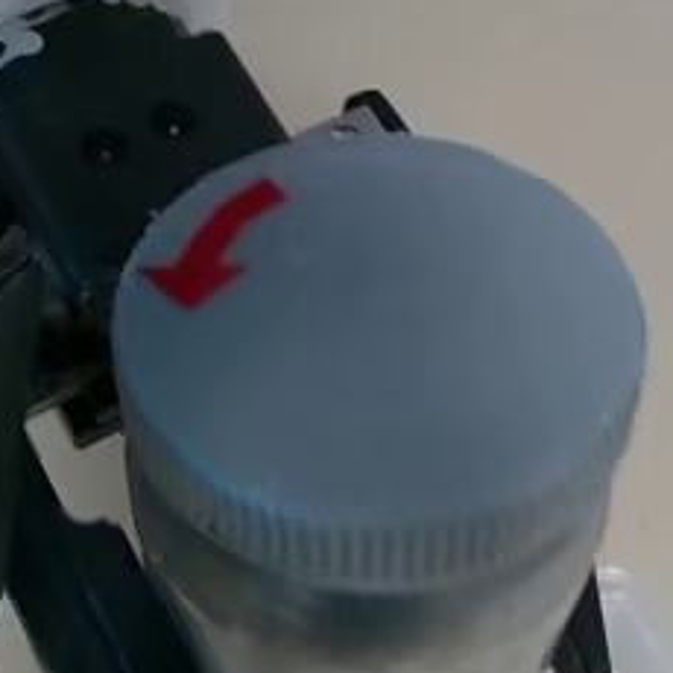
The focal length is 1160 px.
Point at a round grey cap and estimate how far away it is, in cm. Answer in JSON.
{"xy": [381, 335], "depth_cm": 11.4}
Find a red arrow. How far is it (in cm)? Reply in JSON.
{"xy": [200, 270], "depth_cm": 12.0}
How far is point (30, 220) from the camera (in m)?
0.148
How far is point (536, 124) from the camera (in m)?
0.427
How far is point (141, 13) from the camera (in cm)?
16.6
